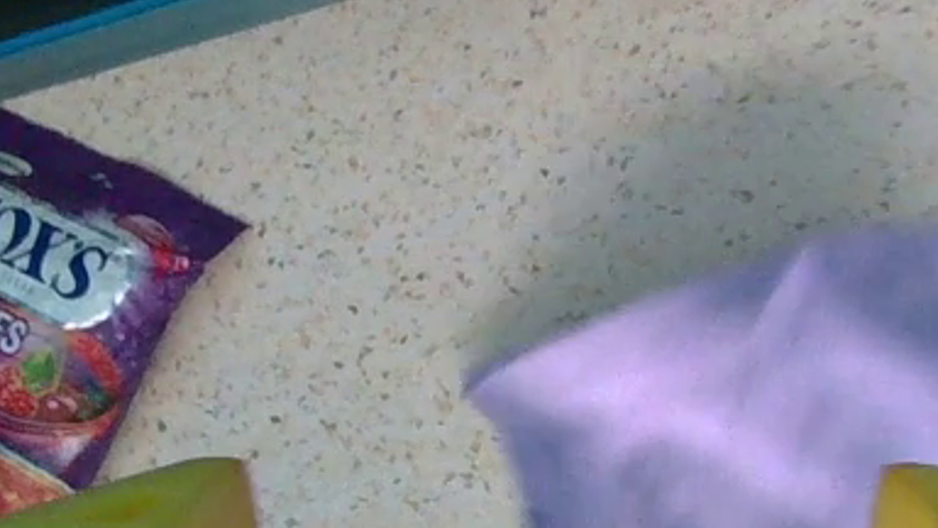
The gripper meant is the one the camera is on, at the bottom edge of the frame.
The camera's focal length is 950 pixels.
The lateral offset of the lavender cloth at (702, 441) from the gripper fingertips is 4 cm to the right.
To be level with the lavender cloth at (702, 441), the gripper must still advance 14 cm.
